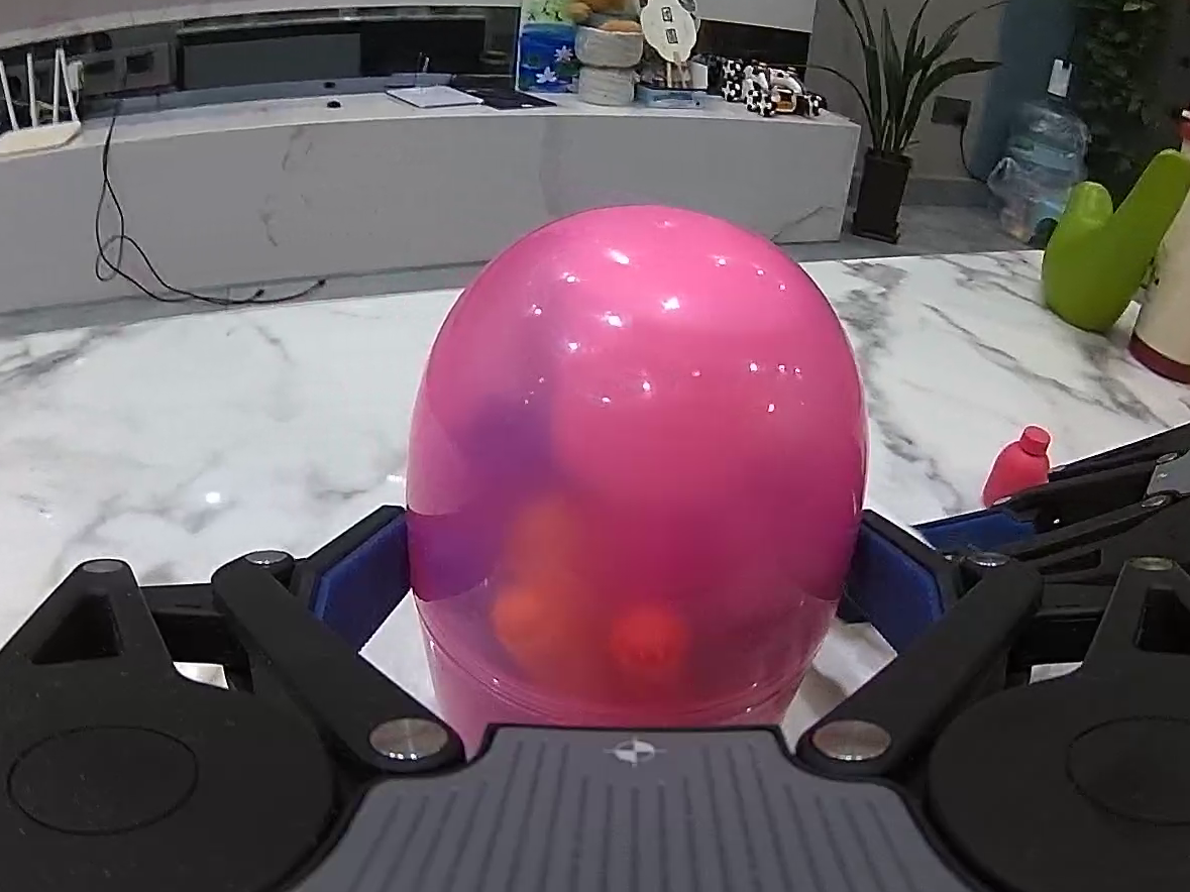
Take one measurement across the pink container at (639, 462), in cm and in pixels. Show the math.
True size ≈ 7.4 cm
Edges: (406, 482), (868, 454)
Size in the image = √((868 − 406)² + (482 − 454)²) = 463 px
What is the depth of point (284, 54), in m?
1.378
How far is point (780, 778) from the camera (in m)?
0.055
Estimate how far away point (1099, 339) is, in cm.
49.5
